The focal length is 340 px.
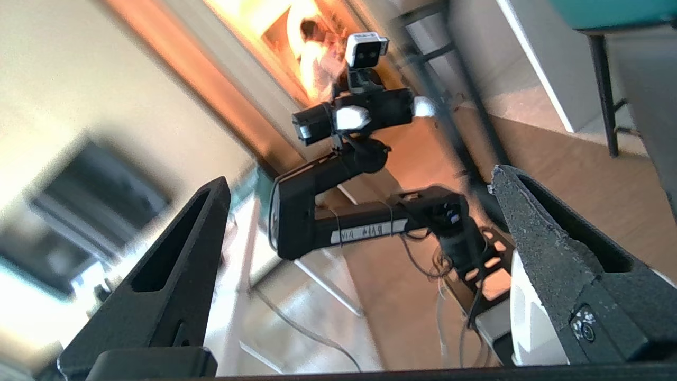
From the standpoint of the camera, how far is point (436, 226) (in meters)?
0.541

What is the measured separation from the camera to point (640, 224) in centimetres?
105.6

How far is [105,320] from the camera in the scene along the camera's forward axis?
66mm

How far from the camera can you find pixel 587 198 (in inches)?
49.16

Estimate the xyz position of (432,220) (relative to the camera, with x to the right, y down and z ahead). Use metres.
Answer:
(0.146, 0.044, 0.541)

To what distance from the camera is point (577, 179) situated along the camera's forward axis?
134.4 cm

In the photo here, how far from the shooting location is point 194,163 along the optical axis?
1.767 meters

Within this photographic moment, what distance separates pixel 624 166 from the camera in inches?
49.11

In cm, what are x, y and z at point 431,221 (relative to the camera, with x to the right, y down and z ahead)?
(14.5, 4.6, 54.1)

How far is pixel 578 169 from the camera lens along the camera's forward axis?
54.19 inches

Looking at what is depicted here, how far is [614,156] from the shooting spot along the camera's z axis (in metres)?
1.303

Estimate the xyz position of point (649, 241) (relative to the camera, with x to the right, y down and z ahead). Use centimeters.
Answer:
(92.1, 14.5, 100.7)
